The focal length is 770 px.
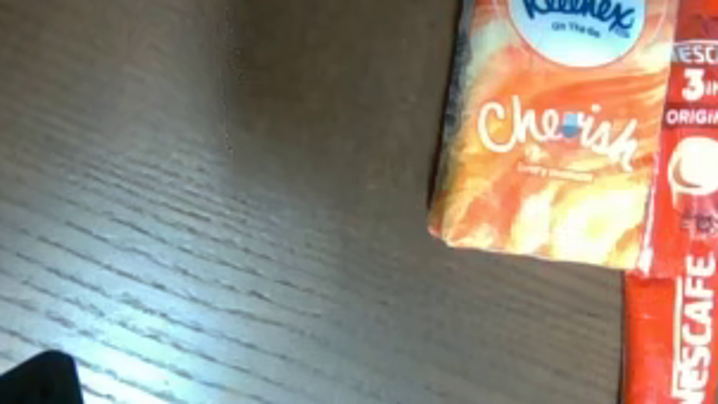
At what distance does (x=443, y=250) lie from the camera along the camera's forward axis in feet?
0.721

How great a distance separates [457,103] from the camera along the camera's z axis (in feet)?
0.626

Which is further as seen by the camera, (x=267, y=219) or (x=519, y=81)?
(x=267, y=219)

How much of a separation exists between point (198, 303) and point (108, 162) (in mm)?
45

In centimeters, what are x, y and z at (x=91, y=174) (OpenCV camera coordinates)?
(-7.0, -0.8, 20.8)

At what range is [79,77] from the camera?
204 mm

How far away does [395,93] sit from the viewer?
0.212m

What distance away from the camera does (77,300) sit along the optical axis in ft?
0.697

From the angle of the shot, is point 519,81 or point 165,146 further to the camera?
point 165,146

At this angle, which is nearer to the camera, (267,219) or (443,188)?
(443,188)

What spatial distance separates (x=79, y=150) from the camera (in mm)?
207

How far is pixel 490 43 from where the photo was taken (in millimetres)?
184

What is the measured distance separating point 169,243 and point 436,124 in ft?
0.260

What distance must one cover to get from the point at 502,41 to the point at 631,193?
0.051 m

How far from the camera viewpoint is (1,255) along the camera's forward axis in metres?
0.209

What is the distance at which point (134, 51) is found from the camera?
20.4cm

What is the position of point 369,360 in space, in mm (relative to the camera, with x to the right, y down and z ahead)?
(3, 44, 222)

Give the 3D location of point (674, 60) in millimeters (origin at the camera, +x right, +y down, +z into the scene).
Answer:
(86, -39, 204)

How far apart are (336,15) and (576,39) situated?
6.5 cm

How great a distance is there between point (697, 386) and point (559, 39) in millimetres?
109

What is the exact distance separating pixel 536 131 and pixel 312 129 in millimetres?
61
